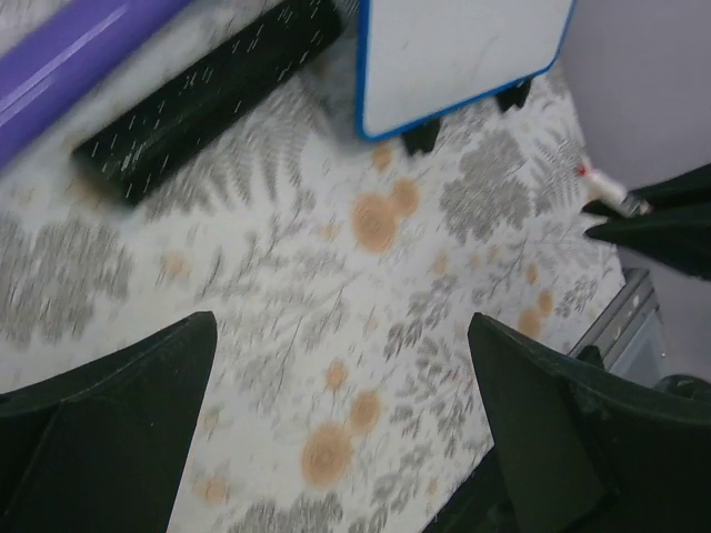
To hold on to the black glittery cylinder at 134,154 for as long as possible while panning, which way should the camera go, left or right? left
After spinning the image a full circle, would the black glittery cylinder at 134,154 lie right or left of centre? left
